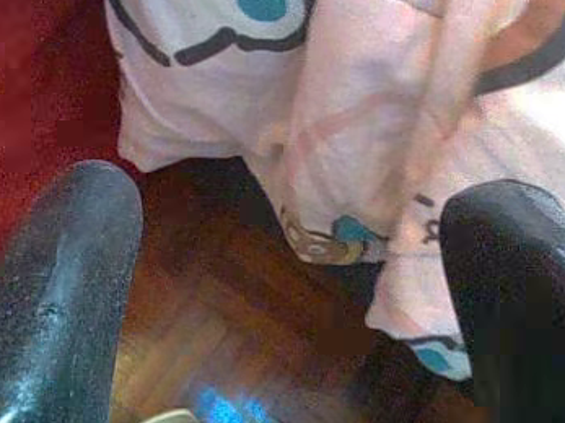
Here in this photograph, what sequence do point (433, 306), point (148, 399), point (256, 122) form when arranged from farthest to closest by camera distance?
point (148, 399) → point (256, 122) → point (433, 306)

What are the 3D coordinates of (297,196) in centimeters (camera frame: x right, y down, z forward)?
(0.8, -0.9, 38.1)

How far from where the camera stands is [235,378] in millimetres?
628

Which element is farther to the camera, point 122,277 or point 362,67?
point 362,67

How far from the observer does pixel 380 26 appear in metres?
0.281

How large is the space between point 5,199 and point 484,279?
0.450m

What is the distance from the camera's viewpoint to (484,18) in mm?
258

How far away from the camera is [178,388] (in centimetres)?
61.8

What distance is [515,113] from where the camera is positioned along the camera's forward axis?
248mm

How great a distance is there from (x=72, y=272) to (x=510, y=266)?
53 millimetres

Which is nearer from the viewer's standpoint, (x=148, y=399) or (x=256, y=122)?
(x=256, y=122)

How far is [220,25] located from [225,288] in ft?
1.184

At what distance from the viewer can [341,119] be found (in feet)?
1.041

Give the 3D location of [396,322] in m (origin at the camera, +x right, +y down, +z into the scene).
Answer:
(0.052, 0.051, 0.310)

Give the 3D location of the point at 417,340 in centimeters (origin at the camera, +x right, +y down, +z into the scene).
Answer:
(6.1, 5.9, 30.8)

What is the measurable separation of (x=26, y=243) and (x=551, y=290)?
0.059 meters

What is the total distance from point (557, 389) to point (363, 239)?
0.333 m

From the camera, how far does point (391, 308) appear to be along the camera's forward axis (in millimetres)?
312

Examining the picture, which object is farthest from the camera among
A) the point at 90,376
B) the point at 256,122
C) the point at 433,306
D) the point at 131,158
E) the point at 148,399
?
the point at 148,399

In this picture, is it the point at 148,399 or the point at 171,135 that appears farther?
the point at 148,399

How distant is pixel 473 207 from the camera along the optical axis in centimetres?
9.8

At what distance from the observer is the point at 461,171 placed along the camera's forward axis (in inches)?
10.55

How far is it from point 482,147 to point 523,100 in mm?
23
